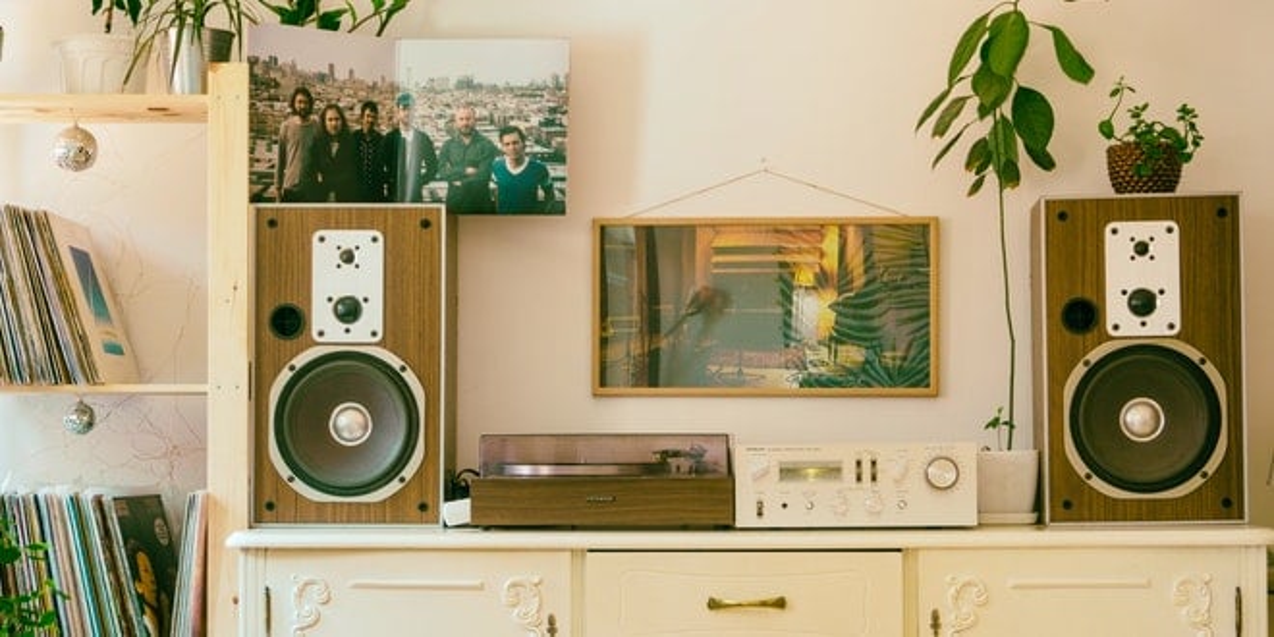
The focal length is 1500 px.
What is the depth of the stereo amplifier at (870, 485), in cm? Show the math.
Endpoints: (734, 486), (979, 486)
Physical span ~ 39.8 cm
Apparent span = 979 - 734 = 245 px
Distance from the camera = focal length * physical span / apparent span = 1500 * 39.8 / 245 = 243.7 cm
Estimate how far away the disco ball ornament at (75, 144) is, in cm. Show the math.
Endpoints: (76, 123), (76, 172)
Physical span ~ 8.7 cm
Apparent span = 172 - 123 = 49 px
Distance from the camera = focal length * physical span / apparent span = 1500 * 8.7 / 49 = 266.3 cm
